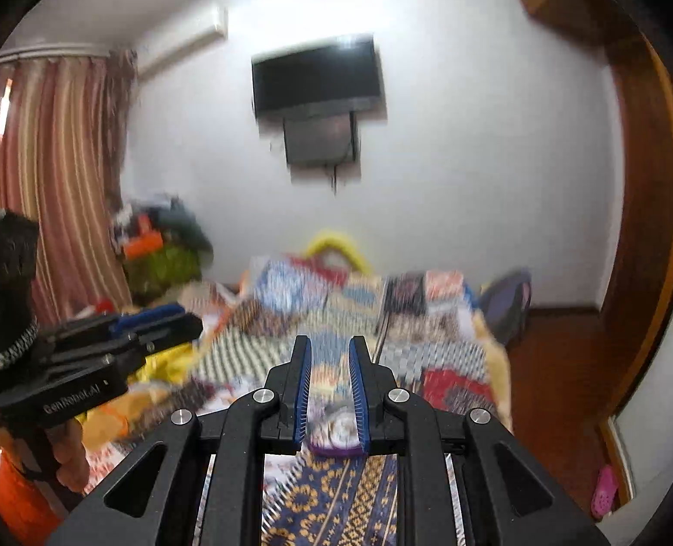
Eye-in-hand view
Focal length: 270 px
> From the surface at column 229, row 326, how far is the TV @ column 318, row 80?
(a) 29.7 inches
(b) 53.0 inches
(b)
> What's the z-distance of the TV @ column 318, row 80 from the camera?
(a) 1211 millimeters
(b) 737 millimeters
(a)
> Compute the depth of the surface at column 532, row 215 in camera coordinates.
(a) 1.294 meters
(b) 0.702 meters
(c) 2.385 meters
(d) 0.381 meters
(a)
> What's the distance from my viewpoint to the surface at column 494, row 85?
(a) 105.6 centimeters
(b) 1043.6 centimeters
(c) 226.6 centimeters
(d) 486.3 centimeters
(a)
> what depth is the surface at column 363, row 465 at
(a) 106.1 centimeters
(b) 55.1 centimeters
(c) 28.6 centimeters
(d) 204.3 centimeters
(c)
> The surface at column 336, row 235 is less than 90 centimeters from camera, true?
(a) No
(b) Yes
(a)
